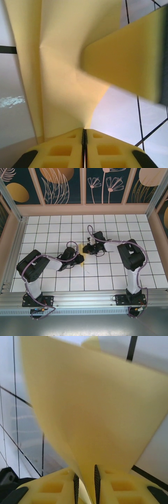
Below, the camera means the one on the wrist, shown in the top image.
In three-dimensional space, how far apart are the paper at (65, 70) and point (21, 69) in millimetres? Return JSON.
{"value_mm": 25}
Between point (20, 110) and point (78, 116), what's closest to the camera? Return JSON.
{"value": "point (20, 110)"}
How far is the paper at (65, 70) from where the picture was taken in millimetres? Return JSON.
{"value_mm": 86}
Give the 3D distance separating point (47, 86) and point (20, 110). Answer in millimetres. Return JSON.
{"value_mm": 20}
depth of point (21, 69)
Answer in millimetres. Return JSON.
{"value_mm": 76}
Estimate the distance that separates point (19, 127) and point (52, 116). Answer in millimetres. Return JSON.
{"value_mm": 20}
In this image, is point (19, 127) over 50 mm away from the camera? Return JSON.
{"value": true}
